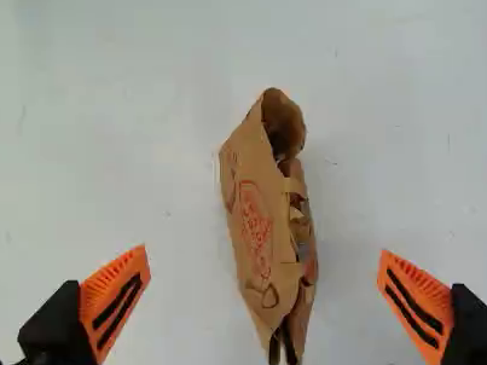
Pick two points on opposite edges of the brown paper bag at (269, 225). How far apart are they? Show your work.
True span ≈ 34.4 cm
Opposite edges: (258, 99), (280, 348)
Span in the image = sqrt((280 - 258)^2 + (348 - 99)^2) = 250 px
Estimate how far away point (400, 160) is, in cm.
66.5
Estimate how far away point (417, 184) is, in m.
0.66
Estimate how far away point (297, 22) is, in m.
0.68
